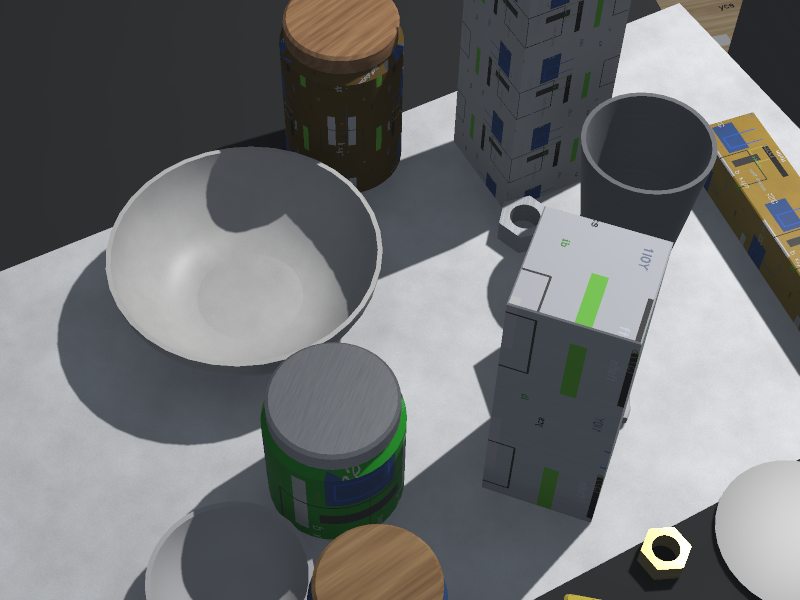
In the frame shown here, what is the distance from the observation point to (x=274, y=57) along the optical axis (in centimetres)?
103.6

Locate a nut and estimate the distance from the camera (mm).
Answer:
(519,213), 943 mm

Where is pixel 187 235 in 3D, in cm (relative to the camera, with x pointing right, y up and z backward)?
(-14.0, 4.3, -92.1)

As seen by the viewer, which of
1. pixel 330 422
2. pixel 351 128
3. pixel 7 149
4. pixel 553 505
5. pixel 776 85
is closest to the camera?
pixel 330 422

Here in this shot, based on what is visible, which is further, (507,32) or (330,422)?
(507,32)

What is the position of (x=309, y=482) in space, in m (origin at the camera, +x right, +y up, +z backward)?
(-0.049, -0.098, -0.751)

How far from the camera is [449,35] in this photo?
1.053 meters

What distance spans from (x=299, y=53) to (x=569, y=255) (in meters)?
0.259

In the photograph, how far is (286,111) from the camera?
92.3cm

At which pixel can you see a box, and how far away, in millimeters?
[570,359], 695 millimeters

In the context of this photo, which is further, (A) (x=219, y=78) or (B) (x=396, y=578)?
(A) (x=219, y=78)

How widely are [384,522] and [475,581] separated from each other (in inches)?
2.51

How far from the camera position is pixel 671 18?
42.01 inches

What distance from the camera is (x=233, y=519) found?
796 mm

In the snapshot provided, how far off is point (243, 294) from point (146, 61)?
0.230m

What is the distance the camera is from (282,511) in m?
0.804

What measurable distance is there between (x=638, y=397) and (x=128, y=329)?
326 millimetres

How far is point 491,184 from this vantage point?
37.66 inches

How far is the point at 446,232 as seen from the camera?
94.3 cm
